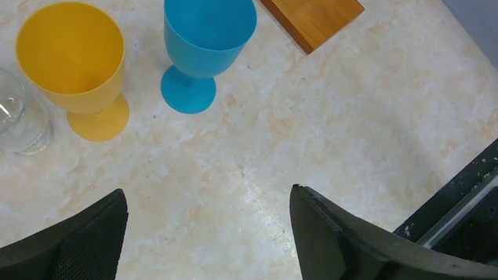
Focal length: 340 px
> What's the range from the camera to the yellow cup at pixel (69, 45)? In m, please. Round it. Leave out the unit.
0.32
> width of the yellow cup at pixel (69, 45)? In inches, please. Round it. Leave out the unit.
3
